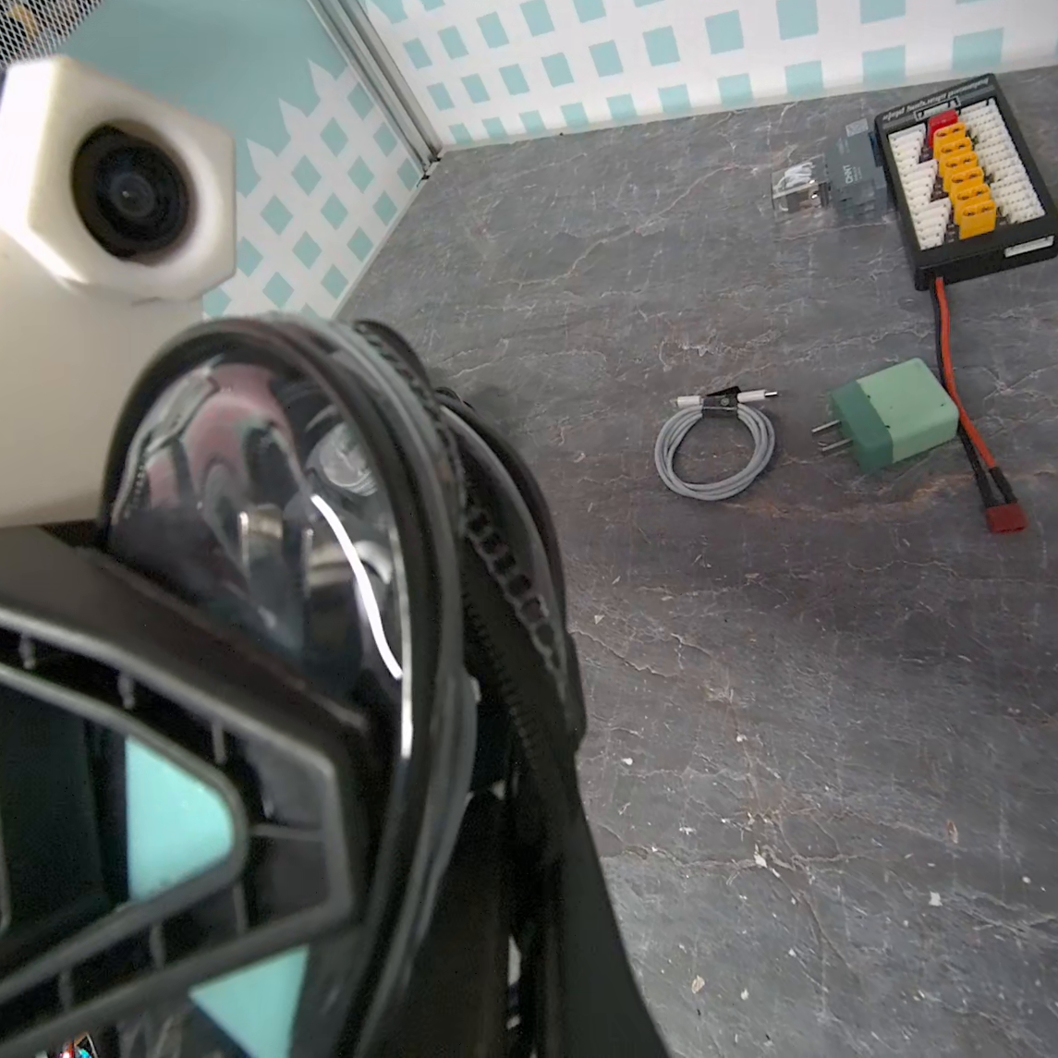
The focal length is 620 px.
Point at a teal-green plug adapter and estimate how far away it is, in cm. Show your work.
Location: (893, 416)
Opposite edges: (867, 375), (902, 462)
Size in pixels = sqrt((902 - 867)^2 + (462 - 375)^2) = 94 px
Actual size: about 4.6 cm
Distance = focal length * actual size / size in pixels = 620 * 4.6 / 94 = 30.3 cm
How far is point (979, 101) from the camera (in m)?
0.392
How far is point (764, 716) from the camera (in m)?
0.303
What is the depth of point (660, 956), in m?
0.278
